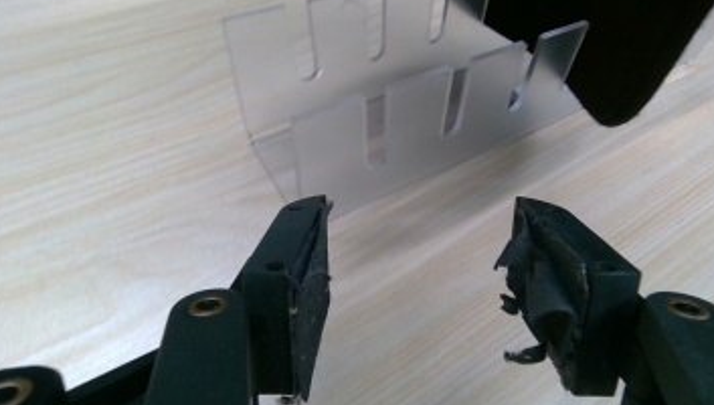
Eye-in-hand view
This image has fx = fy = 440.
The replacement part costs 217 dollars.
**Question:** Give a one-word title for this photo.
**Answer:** Gripper

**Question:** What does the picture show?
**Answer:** A black robot gripper with worn finger pads is open in front of a clear slotted rack on a pale wood-grain surface.

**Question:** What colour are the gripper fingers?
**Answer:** The gripper fingers are black.

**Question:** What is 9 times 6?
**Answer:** Nine times six is 54.

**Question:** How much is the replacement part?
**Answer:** 217 dollars

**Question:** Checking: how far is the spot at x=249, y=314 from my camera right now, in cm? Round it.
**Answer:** ~8 centimeters.

